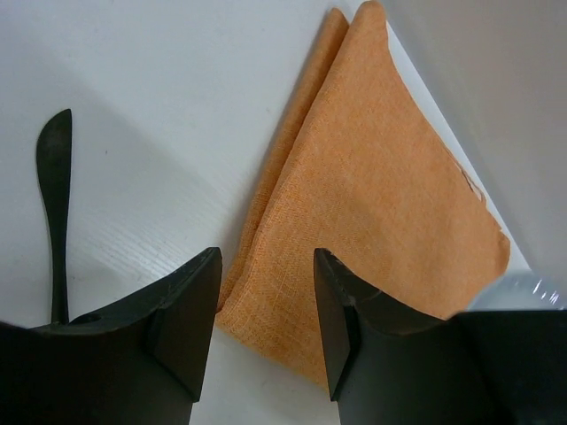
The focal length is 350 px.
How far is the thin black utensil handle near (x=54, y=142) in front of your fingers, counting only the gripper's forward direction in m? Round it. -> I'd say 0.06 m.
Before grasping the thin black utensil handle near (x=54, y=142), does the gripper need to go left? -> yep
